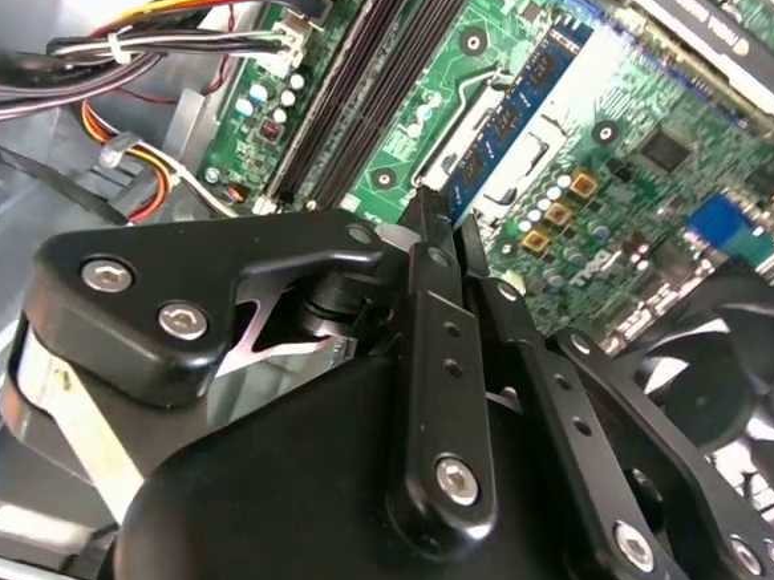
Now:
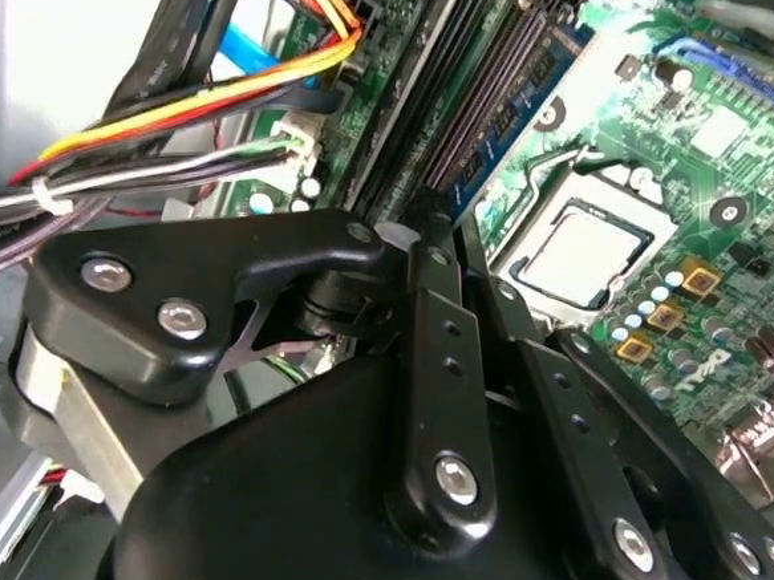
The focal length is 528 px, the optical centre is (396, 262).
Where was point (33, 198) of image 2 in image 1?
[108, 46]
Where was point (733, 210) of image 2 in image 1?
[608, 131]
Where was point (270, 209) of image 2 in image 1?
[264, 97]
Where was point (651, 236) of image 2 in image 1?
[547, 146]
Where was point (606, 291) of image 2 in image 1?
[514, 189]
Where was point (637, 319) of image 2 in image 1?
[537, 213]
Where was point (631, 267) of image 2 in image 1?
[533, 170]
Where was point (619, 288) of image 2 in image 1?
[524, 188]
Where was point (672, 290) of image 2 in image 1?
[564, 191]
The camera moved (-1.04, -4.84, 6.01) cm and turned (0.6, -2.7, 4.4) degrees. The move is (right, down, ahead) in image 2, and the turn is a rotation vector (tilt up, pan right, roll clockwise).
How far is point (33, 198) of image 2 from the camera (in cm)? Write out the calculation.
Same point in image 1: (108, 46)
Lens distortion: small
Without the rotation = (108, 46) rotated by (-0.6, 2.7, -4.4) degrees = (126, 79)
Disparity in y = 79 - 198 = -119 px
Pixels from centre = 79 - 262 = -183 px
Depth = (focal length · move down - pixels from centre · move ahead) / disparity = (528 · (-4.84) - (-183) · 6.01) / (-119) = (-2555.52 - (-1099.83)) / (-119) = -1455.69 / (-119) = 12.2 cm
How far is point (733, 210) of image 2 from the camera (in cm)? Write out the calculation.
Same point in image 1: (608, 131)
Lens distortion: small
Without the rotation = (608, 131) rotated by (-0.6, 2.7, -4.4) degrees = (626, 117)
Disparity in x = 626 - 733 = -107 px
Pixels from centre = 626 - 396 = 230 px
Depth = (focal length · move right - pixels from centre · move ahead) / disparity = (528 · (-1.04) - 230 · 6.01) / (-107) = (-549.12 - 1382.3) / (-107) = -1931.42 / (-107) = 18.1 cm
